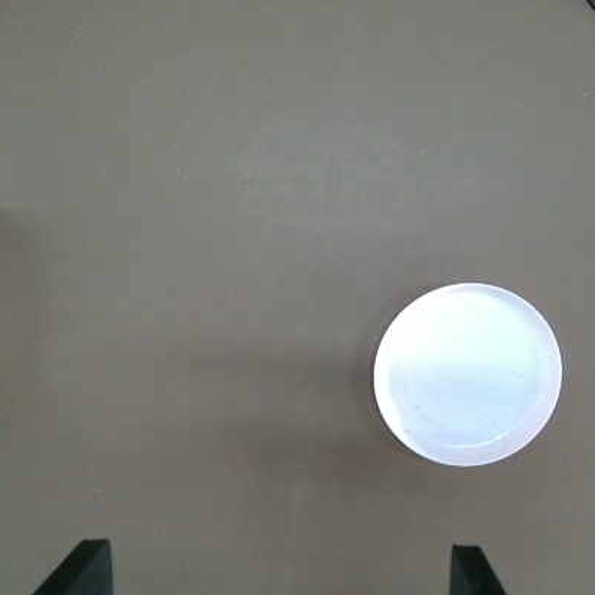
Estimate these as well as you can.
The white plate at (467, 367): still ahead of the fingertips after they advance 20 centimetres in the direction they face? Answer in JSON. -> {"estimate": true}
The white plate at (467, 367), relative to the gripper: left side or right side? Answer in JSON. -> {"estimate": "right"}
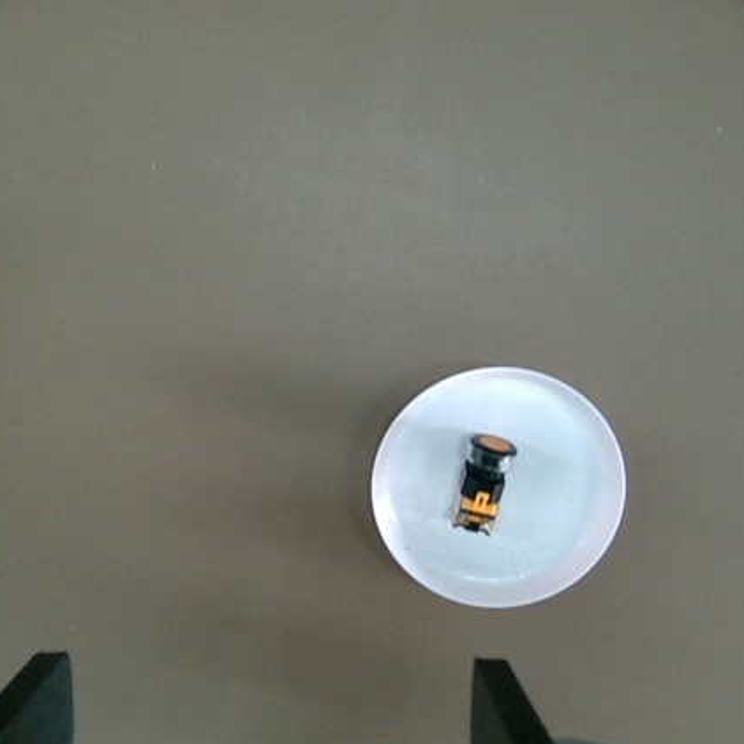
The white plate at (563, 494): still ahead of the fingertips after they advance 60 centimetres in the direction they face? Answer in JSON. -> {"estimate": false}
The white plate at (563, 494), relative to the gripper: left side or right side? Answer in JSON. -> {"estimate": "right"}
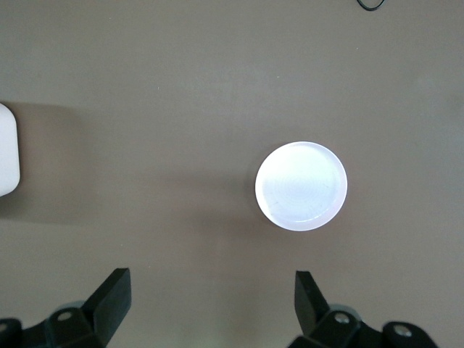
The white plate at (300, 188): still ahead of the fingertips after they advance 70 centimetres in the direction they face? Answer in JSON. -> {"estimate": false}
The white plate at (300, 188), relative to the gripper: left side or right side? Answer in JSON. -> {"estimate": "right"}
